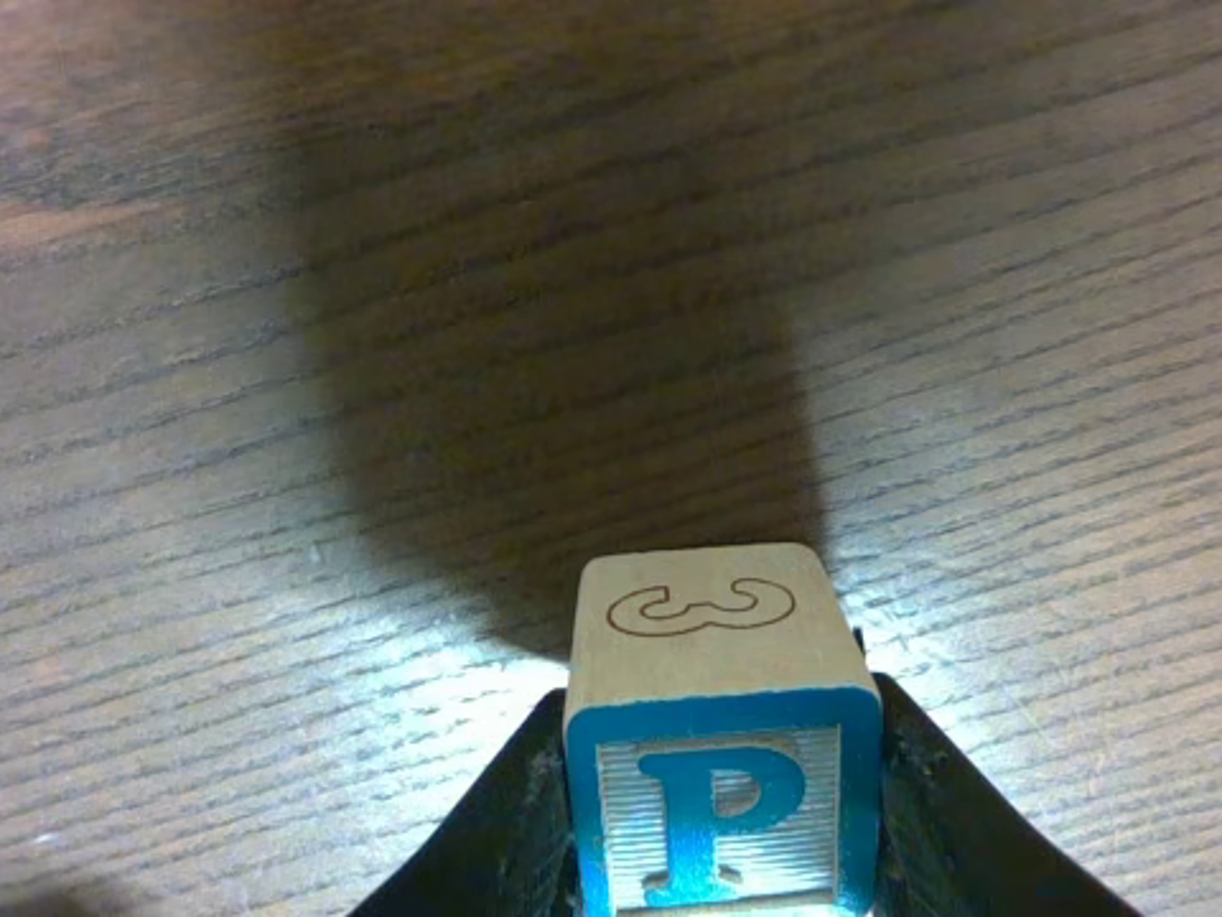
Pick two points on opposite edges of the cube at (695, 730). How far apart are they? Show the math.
Physical size ≈ 2.9 cm
Opposite edges: (566, 732), (879, 728)
Size in the image = √((879 - 566)² + (732 - 728)²) = 313 px
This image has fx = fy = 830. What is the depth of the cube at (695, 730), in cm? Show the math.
Distance = focal length × physical size / size in the image = 830 × 2.9 / 313 = 7.7 cm
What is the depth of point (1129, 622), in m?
0.114
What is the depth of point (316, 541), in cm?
9.9
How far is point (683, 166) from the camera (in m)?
0.089
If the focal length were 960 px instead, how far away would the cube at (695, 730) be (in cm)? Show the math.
Distance = focal length × physical size / size in the image = 960 × 2.9 / 313 = 8.9 cm
